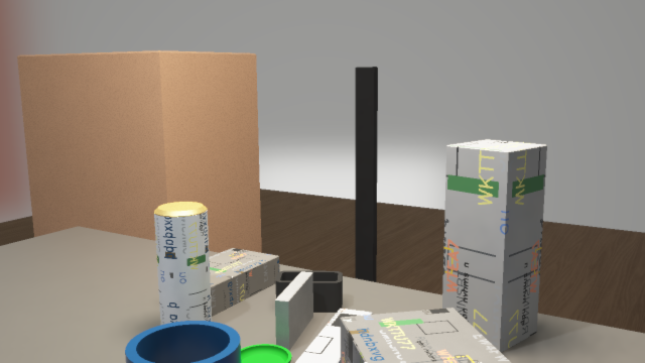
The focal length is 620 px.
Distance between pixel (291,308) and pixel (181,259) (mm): 120 millimetres
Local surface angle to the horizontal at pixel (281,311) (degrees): 90°
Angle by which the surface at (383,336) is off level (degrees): 0°
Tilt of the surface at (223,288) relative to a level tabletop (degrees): 89°
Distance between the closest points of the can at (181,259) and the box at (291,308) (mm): 82 millimetres
